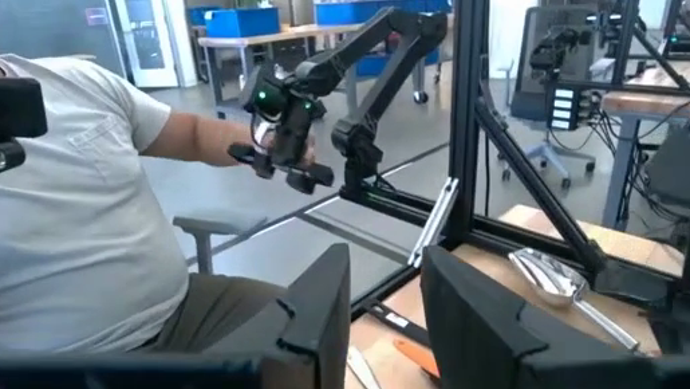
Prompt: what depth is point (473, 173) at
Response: ~0.67m.

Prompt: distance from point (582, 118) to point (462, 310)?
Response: ~1.97m.

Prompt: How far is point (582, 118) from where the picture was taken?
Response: ~1.77m.

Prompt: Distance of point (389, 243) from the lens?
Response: ~2.32m.

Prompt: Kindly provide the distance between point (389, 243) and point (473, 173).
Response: ~1.68m.

